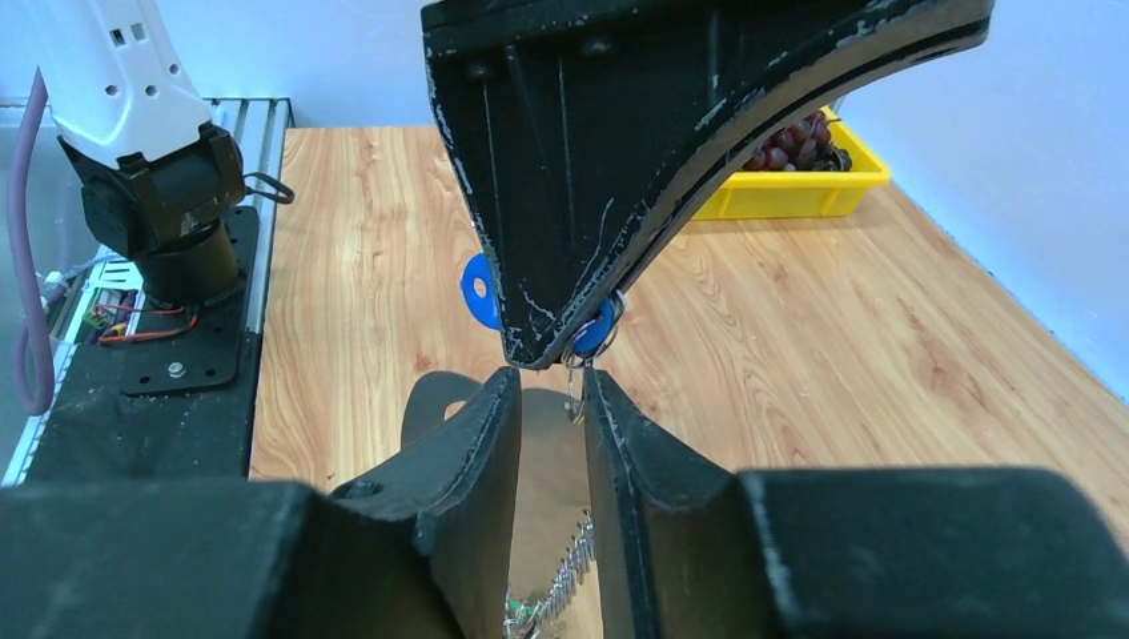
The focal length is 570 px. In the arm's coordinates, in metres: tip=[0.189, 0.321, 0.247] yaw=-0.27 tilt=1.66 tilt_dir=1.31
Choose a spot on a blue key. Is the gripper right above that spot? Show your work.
Blue key: at (595, 328)
Where the gripper would land: (536, 385)
Error right in the image ≈ 0.013 m
Error up in the image ≈ 0.006 m
Image right, in the arm's axes = (cos(yaw), sin(yaw)) = (cos(-0.27), sin(-0.27)) = (0.964, -0.267)
Image up, in the arm's axes = (-sin(yaw), cos(yaw)) = (0.267, 0.964)
Move = error right × image right + error up × image up = 0.013 × (0.964, -0.267) + 0.006 × (0.267, 0.964) = (0.014, 0.002) m
Target = tip + move = (0.189, 0.321) + (0.014, 0.002) = (0.203, 0.323) m
Length of the move = √(0.014² + 0.002²) = 0.014 m
Lined up (within 0.02 m)? 0.014 < 0.02, so yes
